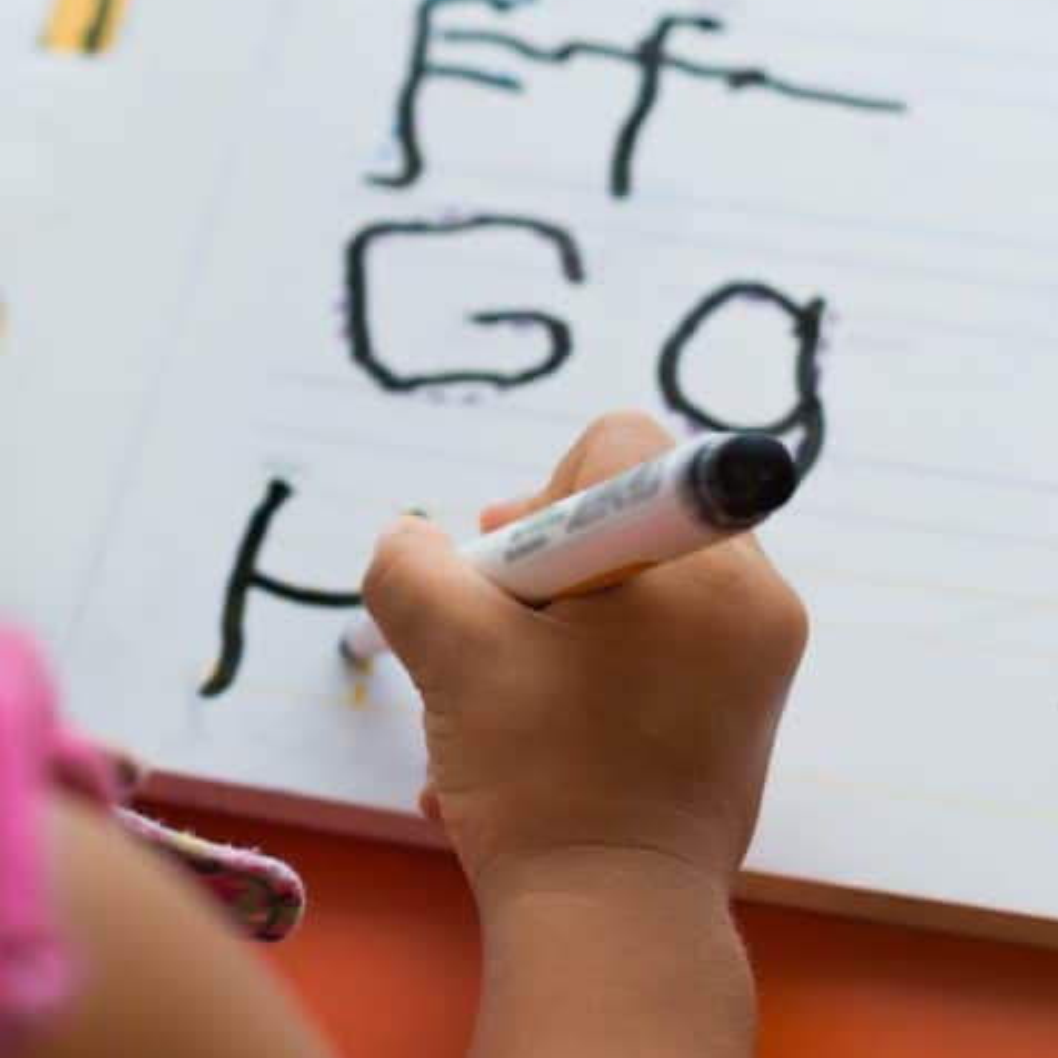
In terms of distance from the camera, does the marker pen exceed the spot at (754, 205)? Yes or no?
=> no
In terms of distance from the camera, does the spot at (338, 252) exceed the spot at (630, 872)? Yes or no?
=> yes
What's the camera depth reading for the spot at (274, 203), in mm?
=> Somewhere near 824 mm.
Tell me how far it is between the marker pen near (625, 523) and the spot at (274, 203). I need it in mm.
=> It's about 190 mm.
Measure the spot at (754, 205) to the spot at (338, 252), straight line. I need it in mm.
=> Roughly 89 mm.
